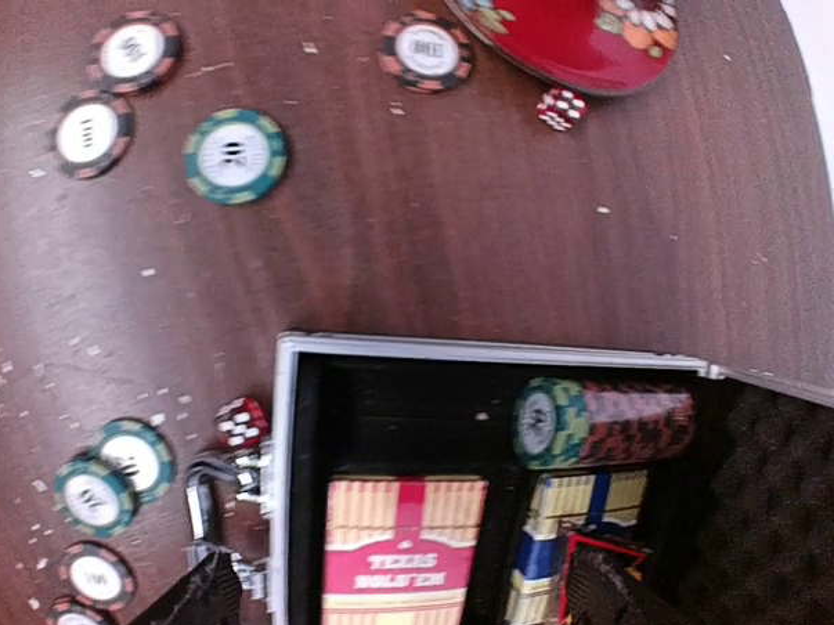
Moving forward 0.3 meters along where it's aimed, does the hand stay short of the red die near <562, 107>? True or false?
false
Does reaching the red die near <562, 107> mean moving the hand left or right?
Hmm, right.
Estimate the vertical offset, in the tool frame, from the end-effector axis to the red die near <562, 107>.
You'd move 0.104 meters up.
